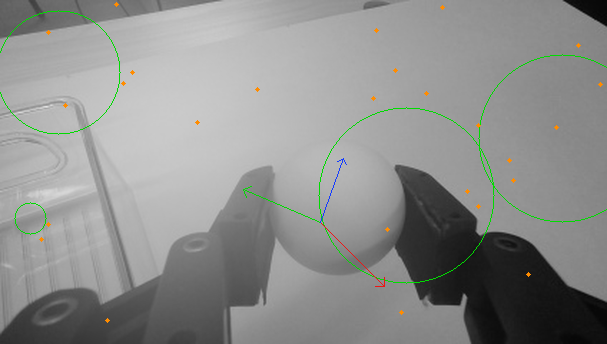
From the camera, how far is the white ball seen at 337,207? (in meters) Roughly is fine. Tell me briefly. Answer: The depth is 0.07 meters.
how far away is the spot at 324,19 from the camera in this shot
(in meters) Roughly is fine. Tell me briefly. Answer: The spot at 324,19 sits about 0.33 meters away.
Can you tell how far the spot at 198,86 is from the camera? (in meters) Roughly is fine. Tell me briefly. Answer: Depth: 0.25 meters.
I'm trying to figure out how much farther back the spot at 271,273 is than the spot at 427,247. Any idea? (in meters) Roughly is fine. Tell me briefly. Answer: 0.12 meters.
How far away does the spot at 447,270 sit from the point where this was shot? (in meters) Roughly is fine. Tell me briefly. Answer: 0.06 meters or so.
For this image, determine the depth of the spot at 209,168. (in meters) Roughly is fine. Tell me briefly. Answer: Its depth is about 0.21 meters.
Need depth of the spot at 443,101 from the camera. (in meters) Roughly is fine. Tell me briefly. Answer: It's about 0.29 meters away.
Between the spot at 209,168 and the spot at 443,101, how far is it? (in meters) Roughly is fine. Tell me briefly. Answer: About 0.22 meters.
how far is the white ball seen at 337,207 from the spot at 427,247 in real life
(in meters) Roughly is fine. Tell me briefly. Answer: I'd say 0.02 meters.
